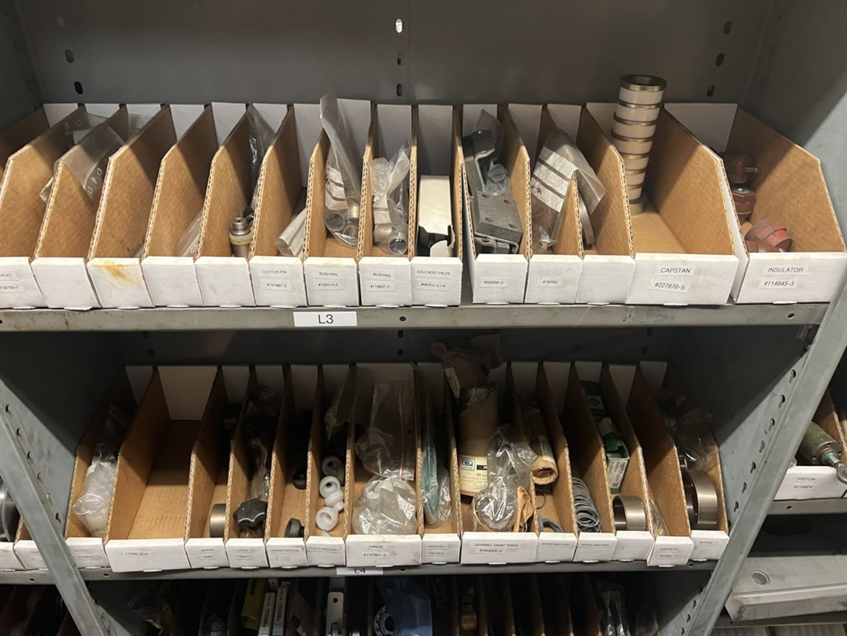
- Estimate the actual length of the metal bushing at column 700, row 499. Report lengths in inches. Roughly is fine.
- My estimate is 3 in.
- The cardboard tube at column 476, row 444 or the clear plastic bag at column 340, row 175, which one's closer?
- The clear plastic bag, I think.
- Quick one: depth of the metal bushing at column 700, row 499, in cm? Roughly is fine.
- Its depth is about 107 cm.
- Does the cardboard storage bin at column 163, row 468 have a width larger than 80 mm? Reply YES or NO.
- YES
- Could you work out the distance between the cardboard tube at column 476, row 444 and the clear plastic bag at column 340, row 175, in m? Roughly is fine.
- 0.44 m
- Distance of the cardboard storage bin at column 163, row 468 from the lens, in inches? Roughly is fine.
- 48 in, roughly.
